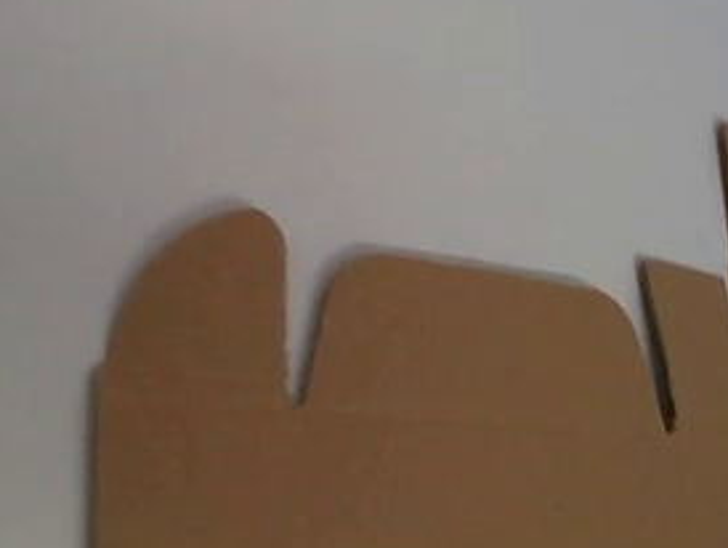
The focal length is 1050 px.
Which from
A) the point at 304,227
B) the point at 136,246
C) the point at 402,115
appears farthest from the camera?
the point at 402,115

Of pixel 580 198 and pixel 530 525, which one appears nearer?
pixel 530 525

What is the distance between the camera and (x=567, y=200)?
0.824 ft

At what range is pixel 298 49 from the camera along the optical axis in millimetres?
210

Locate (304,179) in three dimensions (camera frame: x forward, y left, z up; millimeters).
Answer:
(204, 12, 18)

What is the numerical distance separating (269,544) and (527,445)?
2.67 inches

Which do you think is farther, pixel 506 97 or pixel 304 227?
pixel 506 97

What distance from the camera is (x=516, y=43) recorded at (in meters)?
0.253

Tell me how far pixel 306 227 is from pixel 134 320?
0.141 ft

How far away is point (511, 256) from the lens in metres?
0.235

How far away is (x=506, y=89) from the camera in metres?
0.247

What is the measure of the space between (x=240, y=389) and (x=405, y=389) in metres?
0.038

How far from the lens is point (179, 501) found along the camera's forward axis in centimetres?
17.1

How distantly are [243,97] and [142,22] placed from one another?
0.024m

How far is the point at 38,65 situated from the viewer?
0.172m

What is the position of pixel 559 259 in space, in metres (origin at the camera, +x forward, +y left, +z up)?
(0.245, -0.043, 0.003)

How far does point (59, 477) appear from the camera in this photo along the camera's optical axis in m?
0.159

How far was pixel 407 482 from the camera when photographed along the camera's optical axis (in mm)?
202

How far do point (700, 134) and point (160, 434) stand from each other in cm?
18.2

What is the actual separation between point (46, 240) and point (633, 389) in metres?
0.144

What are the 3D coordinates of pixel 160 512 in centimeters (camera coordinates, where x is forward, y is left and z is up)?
(16.8, 3.3, -3.9)

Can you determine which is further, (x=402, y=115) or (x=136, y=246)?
(x=402, y=115)

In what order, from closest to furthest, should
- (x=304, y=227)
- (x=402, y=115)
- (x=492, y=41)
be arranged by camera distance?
1. (x=304, y=227)
2. (x=402, y=115)
3. (x=492, y=41)
